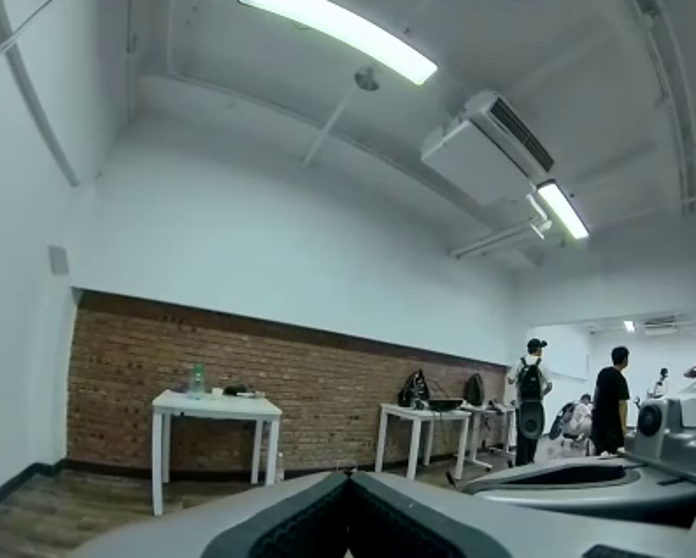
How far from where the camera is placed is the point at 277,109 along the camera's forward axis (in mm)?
2178

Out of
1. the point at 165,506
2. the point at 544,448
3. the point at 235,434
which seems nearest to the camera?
the point at 165,506

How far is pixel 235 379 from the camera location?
77.71 inches

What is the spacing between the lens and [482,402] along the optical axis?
3.237 meters

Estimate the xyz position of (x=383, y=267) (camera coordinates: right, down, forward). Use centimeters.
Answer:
(37.6, -12.7, 289.9)

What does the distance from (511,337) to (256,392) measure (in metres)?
4.059

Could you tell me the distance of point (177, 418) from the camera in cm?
165.0

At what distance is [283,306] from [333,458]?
5.096ft

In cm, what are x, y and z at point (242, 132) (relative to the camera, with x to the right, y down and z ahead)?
(-98.6, -145.0, 244.2)

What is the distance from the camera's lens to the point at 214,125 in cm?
233.0

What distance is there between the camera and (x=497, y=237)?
3.120 m

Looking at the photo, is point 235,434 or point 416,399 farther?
point 416,399

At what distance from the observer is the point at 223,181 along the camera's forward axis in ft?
7.417

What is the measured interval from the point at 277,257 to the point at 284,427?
151.1 centimetres

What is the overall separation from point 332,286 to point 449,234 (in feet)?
6.795

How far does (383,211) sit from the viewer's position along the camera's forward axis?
311.3 cm

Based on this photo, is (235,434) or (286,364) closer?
(235,434)

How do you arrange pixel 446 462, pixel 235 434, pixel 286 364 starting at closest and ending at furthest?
pixel 235 434
pixel 286 364
pixel 446 462

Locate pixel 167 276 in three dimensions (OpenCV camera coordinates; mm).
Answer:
(-1369, -76, 1832)

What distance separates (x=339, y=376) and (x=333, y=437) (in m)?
0.611

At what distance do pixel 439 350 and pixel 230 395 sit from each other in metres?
2.373

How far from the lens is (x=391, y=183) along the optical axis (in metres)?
3.022

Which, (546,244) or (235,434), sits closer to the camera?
(235,434)
